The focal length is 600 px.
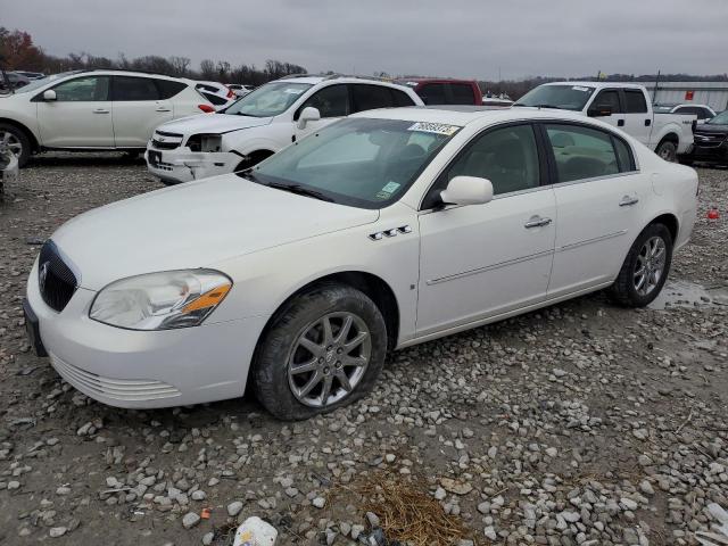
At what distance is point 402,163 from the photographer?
3.57 m

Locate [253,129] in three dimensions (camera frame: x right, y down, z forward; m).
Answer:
(-1.38, -1.79, 7.41)

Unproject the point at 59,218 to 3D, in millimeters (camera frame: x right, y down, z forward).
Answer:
(-3497, -621, 6840)

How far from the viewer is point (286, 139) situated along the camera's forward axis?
754 cm

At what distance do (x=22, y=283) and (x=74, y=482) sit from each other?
2705mm

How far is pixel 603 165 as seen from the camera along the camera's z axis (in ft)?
14.4

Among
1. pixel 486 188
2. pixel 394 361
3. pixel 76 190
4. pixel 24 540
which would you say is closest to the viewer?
pixel 24 540

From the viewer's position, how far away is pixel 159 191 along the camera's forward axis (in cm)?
392

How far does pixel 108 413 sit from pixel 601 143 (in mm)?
3790

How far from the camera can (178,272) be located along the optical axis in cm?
266

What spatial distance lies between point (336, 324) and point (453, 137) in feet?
4.51

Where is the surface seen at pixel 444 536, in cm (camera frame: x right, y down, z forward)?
(32, 107, 241)

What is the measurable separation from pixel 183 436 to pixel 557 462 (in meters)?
1.84

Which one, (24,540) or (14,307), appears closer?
(24,540)

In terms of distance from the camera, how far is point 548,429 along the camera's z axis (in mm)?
3178

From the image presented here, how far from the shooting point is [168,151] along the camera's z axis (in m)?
7.72

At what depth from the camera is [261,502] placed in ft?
8.29

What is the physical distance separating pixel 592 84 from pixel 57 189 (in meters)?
9.53

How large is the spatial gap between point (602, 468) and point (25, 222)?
20.9 feet

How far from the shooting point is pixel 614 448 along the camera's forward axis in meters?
3.04

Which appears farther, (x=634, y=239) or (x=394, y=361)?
(x=634, y=239)

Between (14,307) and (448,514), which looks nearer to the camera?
(448,514)

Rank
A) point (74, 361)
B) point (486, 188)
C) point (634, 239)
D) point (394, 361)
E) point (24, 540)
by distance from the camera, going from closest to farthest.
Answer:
point (24, 540)
point (74, 361)
point (486, 188)
point (394, 361)
point (634, 239)
